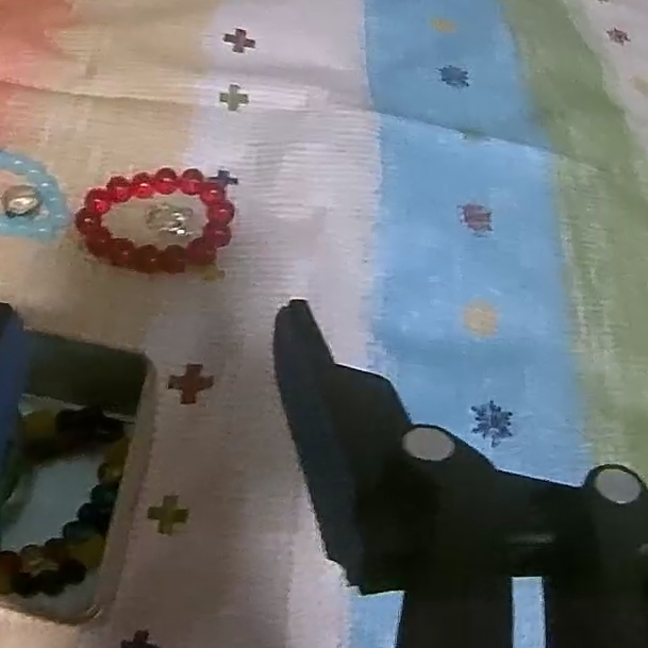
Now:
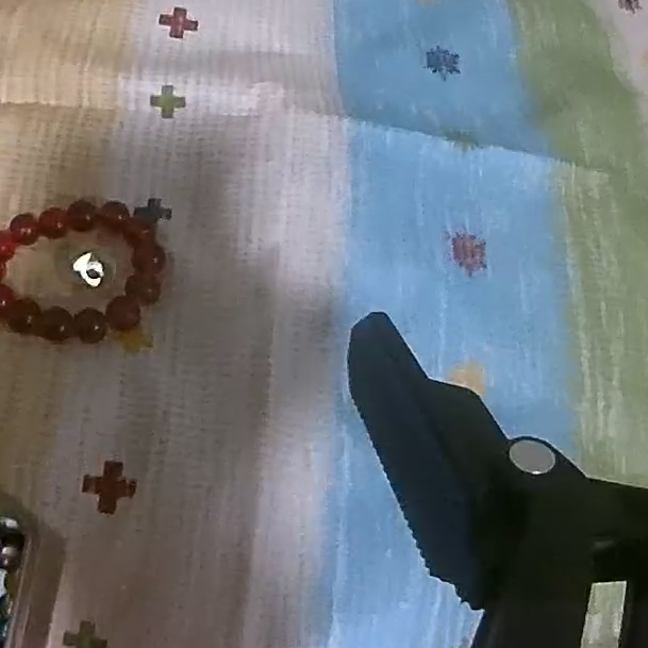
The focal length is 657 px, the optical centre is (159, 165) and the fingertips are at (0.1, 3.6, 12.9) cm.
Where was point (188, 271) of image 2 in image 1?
[253, 223]
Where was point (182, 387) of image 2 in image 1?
[251, 309]
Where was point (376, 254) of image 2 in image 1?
[403, 217]
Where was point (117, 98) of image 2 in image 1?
[193, 95]
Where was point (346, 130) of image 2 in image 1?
[378, 123]
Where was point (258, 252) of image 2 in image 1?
[309, 212]
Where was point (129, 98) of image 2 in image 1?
[202, 95]
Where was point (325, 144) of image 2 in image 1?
[361, 133]
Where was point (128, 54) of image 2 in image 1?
[200, 63]
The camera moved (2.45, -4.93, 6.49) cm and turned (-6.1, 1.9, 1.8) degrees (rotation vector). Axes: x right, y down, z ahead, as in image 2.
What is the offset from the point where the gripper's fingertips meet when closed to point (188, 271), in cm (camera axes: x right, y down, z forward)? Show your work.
In image 1: (253, 223)
Lens distortion: small
With the camera's turn undone = (253, 223) rotated by (6.1, -1.9, -1.8) degrees = (231, 150)
Shift in y = 150 - 271 = -121 px
Pixels from centre = 150 - 165 = -15 px
Depth = (focal length · move down - pixels from centre · move ahead) / shift = (657 · (-4.93) - (-15) · 6.49) / (-121) = (-3239.01 - (-97.35)) / (-121) = -3141.66 / (-121) = 26.0 cm
Right of the camera = (x - centre x) · depth / focal length = (188 - 159) · 26.0 / 657 = 1.1 cm
Down from the camera = (y - centre y) · depth / focal length = (271 - 165) · 26.0 / 657 = 4.2 cm
From the fingertips = (right, down, depth) - fingertips = (1.1, 4.2, 26.0) - (0.1, 3.6, 12.9) = (1.0, 0.6, 13.1) cm
Is that point where the fingertips would close? no
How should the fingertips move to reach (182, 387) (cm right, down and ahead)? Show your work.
In image 1: (251, 309)
Lens distortion: small
With the camera's turn undone = (251, 309) rotated by (6.1, -1.9, -1.8) degrees = (231, 234)
Shift in y = 234 - 387 = -153 px
Pixels from centre = 234 - 165 = 69 px
Depth = (focal length · move down - pixels from centre · move ahead) / shift = (657 · (-4.93) - 69 · 6.49) / (-153) = (-3239.01 - 447.81) / (-153) = -3686.82 / (-153) = 24.1 cm
Right of the camera ≈ 0.9 cm
Down from the camera ≈ 8.5 cm
From the fingertips = (right, down, depth) - fingertips = (0.9, 8.5, 24.1) - (0.1, 3.6, 12.9) = (0.8, 4.9, 11.2) cm
Is that point where the fingertips would close? no
